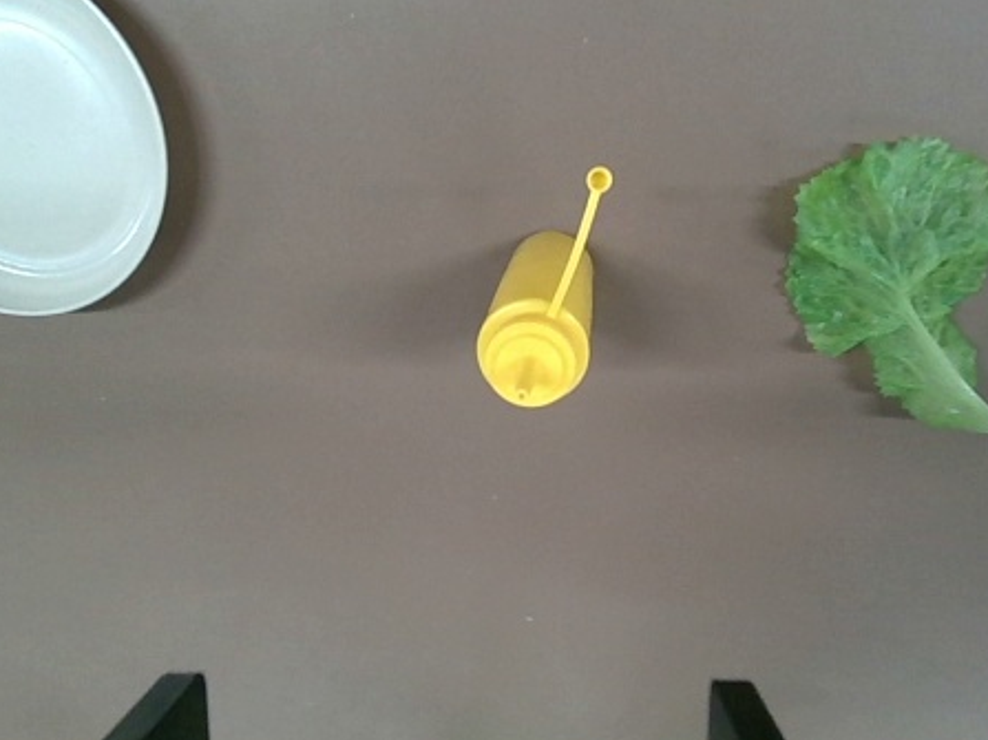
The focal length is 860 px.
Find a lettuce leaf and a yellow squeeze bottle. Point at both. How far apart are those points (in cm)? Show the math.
Lettuce leaf: pixel (902, 219), depth ~ 44.3 cm
Yellow squeeze bottle: pixel (533, 339), depth ~ 34.5 cm
Difference in the image plane ~ 20.5 cm
Depth difference = 44.3 - 34.5 = 9.8 cm
Total distance = sqrt(difference in the image plane**2 + depth difference**2) = sqrt(20.5**2 + 9.8**2) = 22.7 cm
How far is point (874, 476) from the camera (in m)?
0.52
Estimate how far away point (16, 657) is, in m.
0.63
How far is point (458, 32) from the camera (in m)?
0.44
